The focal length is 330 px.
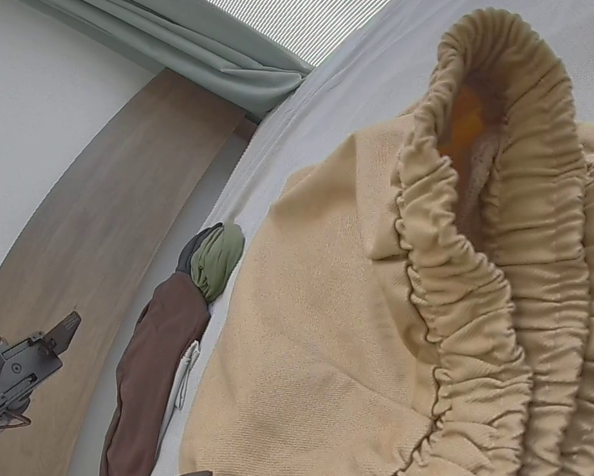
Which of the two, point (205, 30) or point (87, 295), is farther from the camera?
point (205, 30)

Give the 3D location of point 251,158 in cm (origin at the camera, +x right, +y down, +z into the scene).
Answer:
(-12.7, -22.1, 94.4)

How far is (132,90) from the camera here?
1.236 metres

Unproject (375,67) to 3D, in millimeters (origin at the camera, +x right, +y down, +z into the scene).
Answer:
(94, -226, 419)

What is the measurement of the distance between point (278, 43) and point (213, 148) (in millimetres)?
458

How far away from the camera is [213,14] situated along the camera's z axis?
1.113 m

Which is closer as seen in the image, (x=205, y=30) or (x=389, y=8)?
(x=389, y=8)

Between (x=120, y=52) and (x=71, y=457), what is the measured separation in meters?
1.424

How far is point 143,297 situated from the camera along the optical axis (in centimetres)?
96.4

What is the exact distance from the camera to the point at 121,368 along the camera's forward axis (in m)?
0.516

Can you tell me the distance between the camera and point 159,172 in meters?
1.145

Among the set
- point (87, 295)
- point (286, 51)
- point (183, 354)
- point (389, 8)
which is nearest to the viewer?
point (183, 354)

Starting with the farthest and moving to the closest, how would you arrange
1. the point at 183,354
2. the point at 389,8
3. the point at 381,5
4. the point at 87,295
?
the point at 381,5
the point at 87,295
the point at 389,8
the point at 183,354

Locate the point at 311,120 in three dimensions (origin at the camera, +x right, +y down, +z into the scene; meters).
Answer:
(0.020, -0.194, 0.553)

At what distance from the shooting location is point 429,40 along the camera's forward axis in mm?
313

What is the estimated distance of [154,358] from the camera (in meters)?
0.449

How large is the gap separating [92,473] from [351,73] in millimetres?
1099

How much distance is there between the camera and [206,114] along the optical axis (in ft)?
4.364

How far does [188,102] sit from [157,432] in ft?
4.072

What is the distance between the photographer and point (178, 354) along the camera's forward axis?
0.413m

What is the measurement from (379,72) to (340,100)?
8.7 centimetres

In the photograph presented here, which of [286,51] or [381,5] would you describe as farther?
[286,51]

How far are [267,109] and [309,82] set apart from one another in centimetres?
32.8
